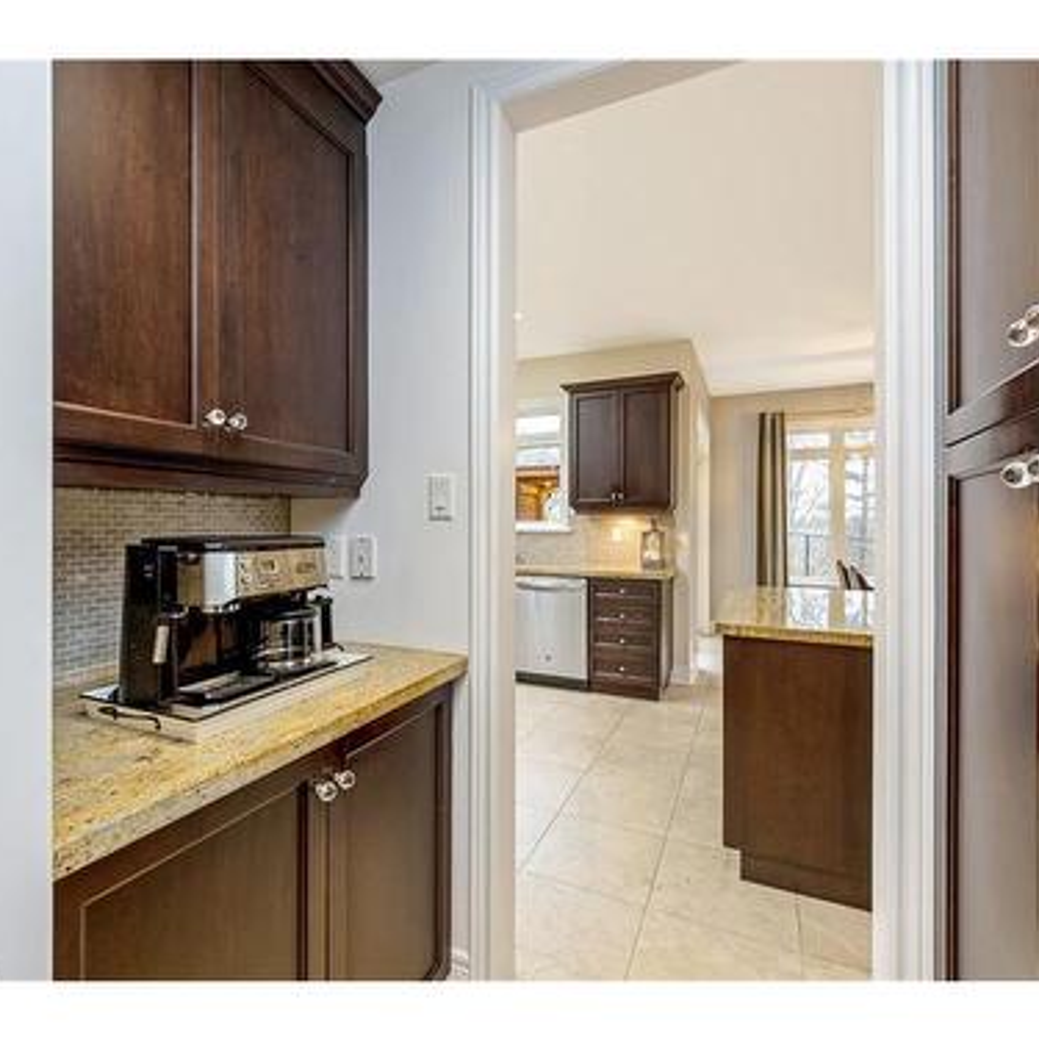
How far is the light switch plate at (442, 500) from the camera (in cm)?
149.4
